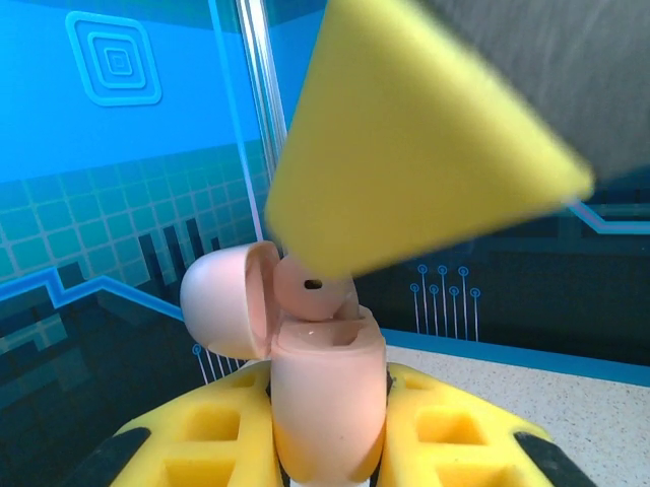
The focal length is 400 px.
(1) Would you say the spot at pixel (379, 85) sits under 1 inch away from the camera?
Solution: No
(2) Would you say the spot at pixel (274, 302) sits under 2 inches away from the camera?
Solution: No
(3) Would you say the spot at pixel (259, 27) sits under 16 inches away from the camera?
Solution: No
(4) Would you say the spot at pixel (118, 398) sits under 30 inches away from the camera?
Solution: Yes
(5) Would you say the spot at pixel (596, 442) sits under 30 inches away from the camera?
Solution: Yes
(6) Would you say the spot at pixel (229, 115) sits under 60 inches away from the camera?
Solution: Yes
